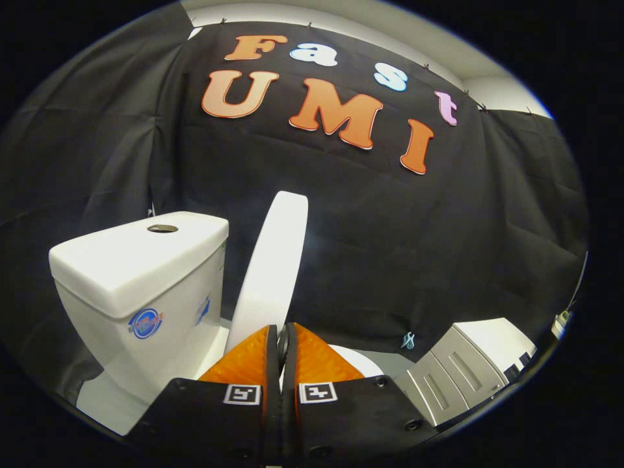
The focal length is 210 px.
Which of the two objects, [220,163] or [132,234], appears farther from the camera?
[220,163]

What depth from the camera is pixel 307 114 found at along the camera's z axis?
33.32 inches

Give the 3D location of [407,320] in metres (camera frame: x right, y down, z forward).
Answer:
(0.727, 0.712, 1.296)

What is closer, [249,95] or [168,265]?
[168,265]

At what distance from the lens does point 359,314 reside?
1.266m

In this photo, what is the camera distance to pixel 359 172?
977 millimetres

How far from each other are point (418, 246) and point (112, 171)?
1.642m

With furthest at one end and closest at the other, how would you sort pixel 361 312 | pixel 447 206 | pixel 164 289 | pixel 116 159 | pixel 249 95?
pixel 361 312
pixel 447 206
pixel 249 95
pixel 116 159
pixel 164 289

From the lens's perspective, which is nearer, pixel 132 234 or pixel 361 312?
pixel 132 234

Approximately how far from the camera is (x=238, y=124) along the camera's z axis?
839 millimetres

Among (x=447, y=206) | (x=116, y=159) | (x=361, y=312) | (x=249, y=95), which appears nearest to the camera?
(x=116, y=159)

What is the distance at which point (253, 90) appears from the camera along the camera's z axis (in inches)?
30.31

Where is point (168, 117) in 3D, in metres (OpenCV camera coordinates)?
(-0.720, -0.725, 0.736)

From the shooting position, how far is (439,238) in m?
1.120

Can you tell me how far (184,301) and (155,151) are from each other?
3.260ft

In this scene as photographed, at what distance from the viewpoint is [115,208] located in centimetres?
61.7

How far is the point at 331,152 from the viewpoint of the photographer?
3.054ft

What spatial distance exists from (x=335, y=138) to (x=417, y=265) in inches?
37.49

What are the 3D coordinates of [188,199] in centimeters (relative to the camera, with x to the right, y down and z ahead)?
(-64.2, -21.6, 94.8)

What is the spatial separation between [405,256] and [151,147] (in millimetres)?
1556

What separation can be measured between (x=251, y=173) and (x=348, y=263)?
0.740 meters

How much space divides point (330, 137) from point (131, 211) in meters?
1.048

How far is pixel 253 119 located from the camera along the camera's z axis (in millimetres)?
836
